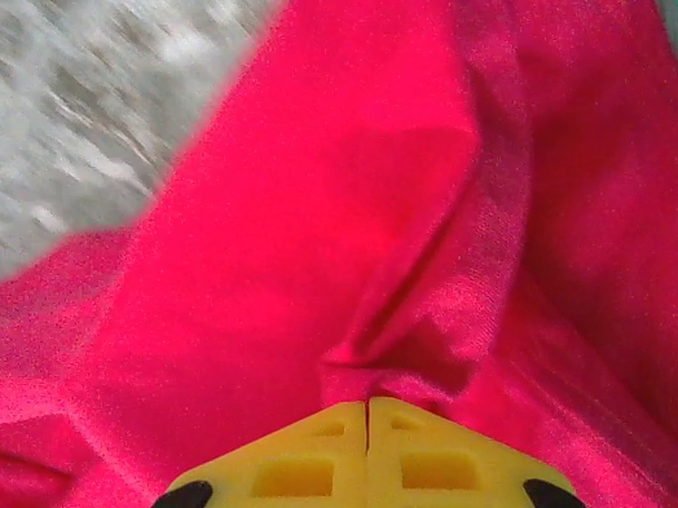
how far away is the spot at pixel <57, 101> from the camera in this shot approx. 30.7 cm
Does the spot at pixel <250, 471> appear closer to the camera than the spot at pixel <626, 478> in this picture? (Y/N) Y
What distance is the spot at pixel <228, 124> from the camera at? approx. 18.4 cm
Please tell me whether the spot at pixel <271, 145> or the spot at pixel <265, 503> is farther from the camera. the spot at pixel <271, 145>
Distance of the spot at pixel <626, 478> relative to the spot at pixel <57, 101>? approx. 33.8 cm
